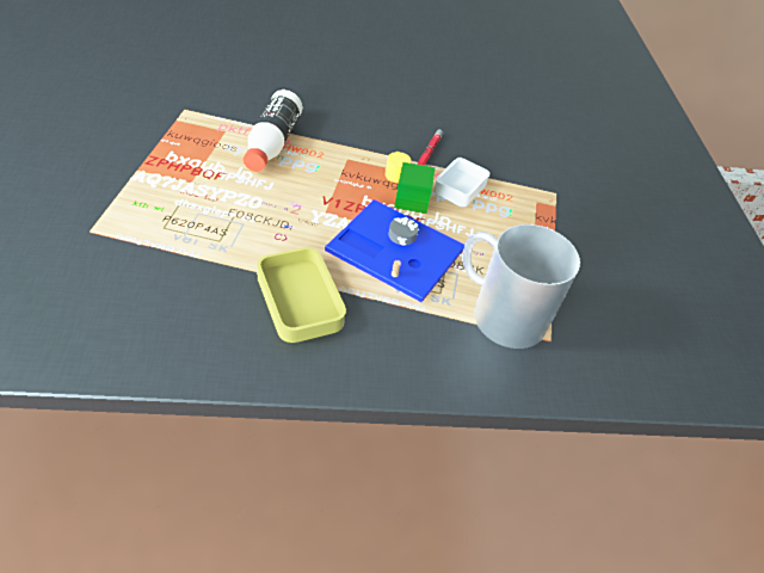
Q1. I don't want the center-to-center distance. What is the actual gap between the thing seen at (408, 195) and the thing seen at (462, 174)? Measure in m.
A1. About 0.007 metres

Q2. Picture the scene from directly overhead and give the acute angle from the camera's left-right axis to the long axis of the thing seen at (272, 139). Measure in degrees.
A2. About 78°

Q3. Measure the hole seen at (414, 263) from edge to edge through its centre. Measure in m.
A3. About 0.016 metres

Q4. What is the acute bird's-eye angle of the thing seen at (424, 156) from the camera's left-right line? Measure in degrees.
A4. About 68°

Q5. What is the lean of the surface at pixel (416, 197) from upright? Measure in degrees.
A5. About 0°

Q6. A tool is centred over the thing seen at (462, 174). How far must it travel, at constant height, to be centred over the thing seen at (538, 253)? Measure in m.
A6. About 0.236 metres

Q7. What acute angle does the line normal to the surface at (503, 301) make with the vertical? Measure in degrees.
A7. About 90°

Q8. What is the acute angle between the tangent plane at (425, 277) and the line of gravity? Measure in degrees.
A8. About 90°

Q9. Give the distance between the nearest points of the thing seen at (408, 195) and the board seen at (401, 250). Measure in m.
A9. About 0.010 metres

